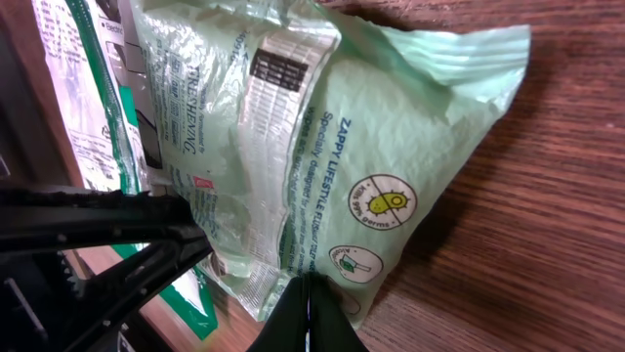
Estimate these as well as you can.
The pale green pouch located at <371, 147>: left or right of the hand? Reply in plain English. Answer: To grasp the pale green pouch located at <371, 147>, the jaws have to slide right.
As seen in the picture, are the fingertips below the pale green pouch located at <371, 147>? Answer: Yes.
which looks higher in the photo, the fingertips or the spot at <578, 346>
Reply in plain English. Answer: The fingertips are higher in the photo.
